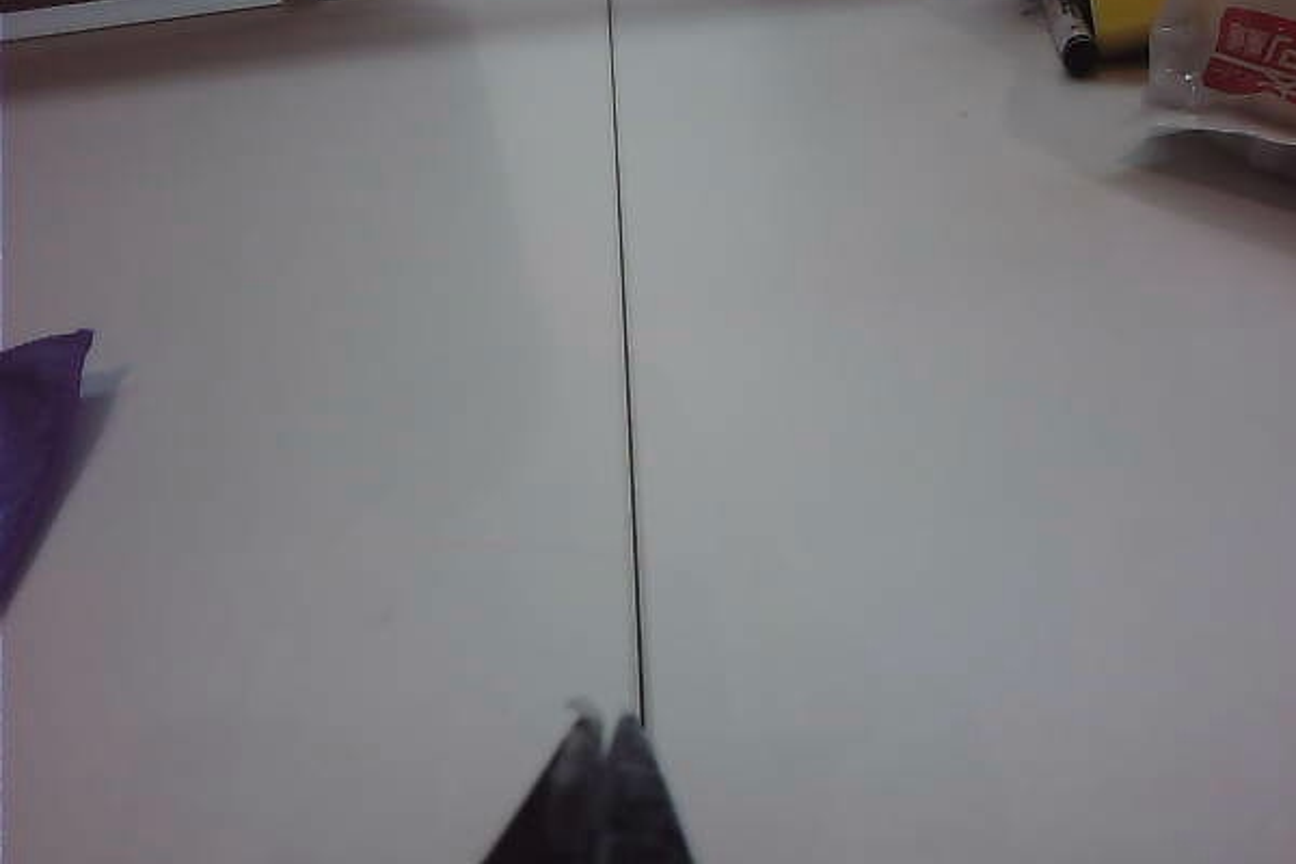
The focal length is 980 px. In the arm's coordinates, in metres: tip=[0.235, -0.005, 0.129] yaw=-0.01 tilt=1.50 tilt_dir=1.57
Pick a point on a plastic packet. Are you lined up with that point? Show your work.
Plastic packet: at (1286, 9)
Going straight down, the gripper lands: below the image
Gap right in the image ≈ 0.198 m
Gap up in the image ≈ 0.290 m
Image right, in the arm's axes = (cos(yaw), sin(yaw)) = (cos(-0.01), sin(-0.01)) = (1.000, -0.010)
Image up, in the arm's axes = (-sin(yaw), cos(yaw)) = (0.010, 1.000)
Move = gap right * image right + gap up * image up = 0.198 * (1.000, -0.010) + 0.290 * (0.010, 1.000) = (0.201, 0.288) m
Goal = tip + move = (0.235, -0.005) + (0.201, 0.288) = (0.436, 0.283) m
Distance to move = sqrt(0.201^2 + 0.288^2) = 0.351 m
Lined up (within 0.02 m)? 0.351 >= 0.02, so no
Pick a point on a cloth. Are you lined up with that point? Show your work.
Cloth: at (33, 422)
Going straight down, the gripper lands: below the image
Gap right in the image ≈ -0.221 m
Gap up in the image ≈ 0.180 m
Image right, in the arm's axes = (cos(yaw), sin(yaw)) = (cos(-0.01), sin(-0.01)) = (1.000, -0.010)
Image up, in the arm's axes = (-sin(yaw), cos(yaw)) = (0.010, 1.000)
Move = gap right * image right + gap up * image up = -0.221 * (1.000, -0.010) + 0.180 * (0.010, 1.000) = (-0.219, 0.182) m
Goal = tip + move = (0.235, -0.005) + (-0.219, 0.182) = (0.016, 0.177) m
Distance to move = sqrt((-0.219)^2 + 0.182^2) = 0.285 m
Lined up (within 0.02 m)? 0.285 >= 0.02, so no
